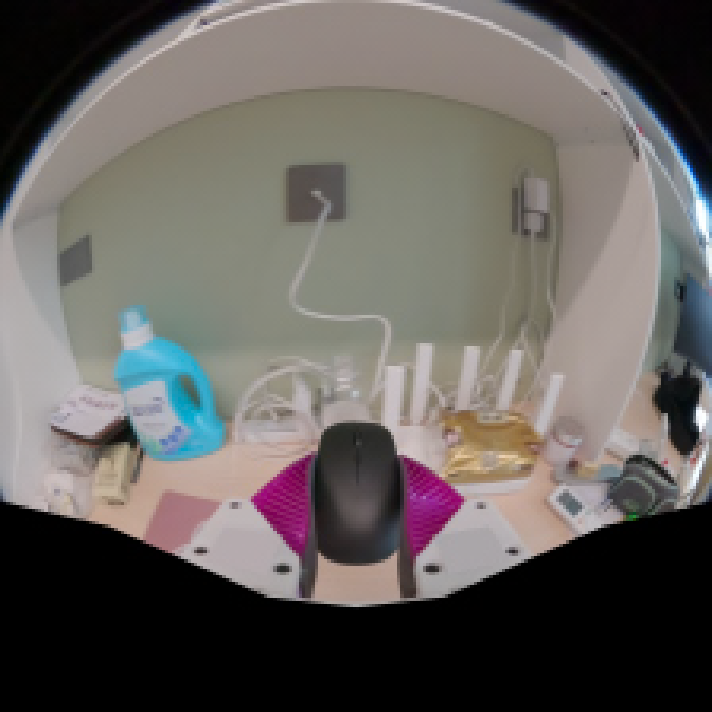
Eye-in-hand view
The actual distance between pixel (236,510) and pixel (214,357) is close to 17.1 in.
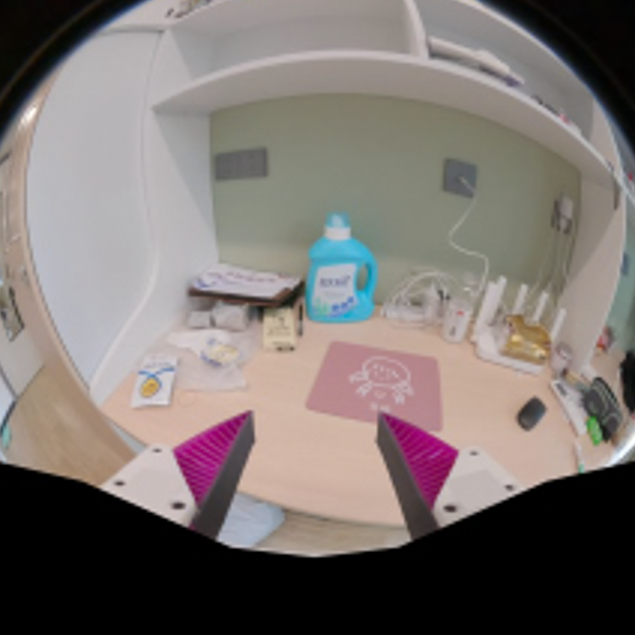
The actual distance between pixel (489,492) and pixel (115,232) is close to 25.6 in.
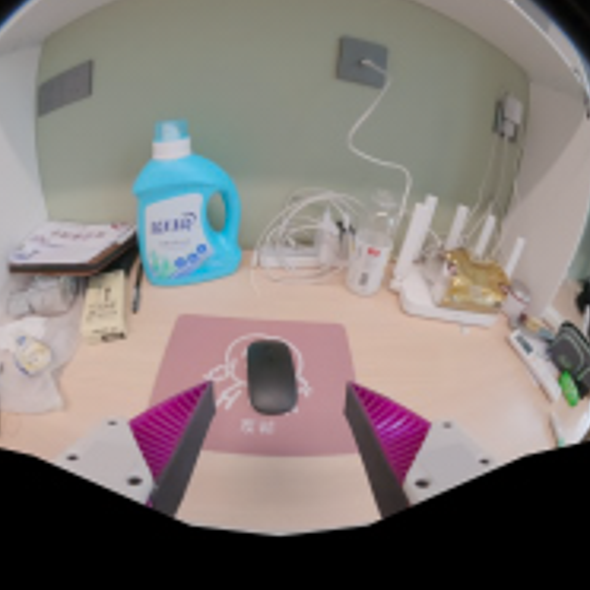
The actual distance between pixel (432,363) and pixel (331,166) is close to 15.2 in.
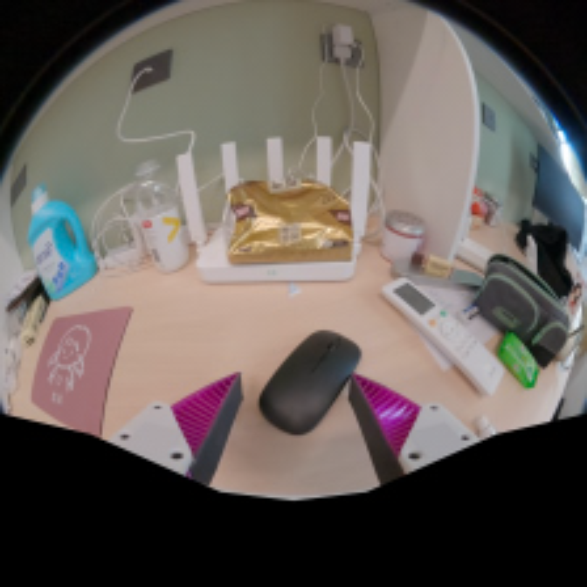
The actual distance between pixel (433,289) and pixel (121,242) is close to 23.8 in.
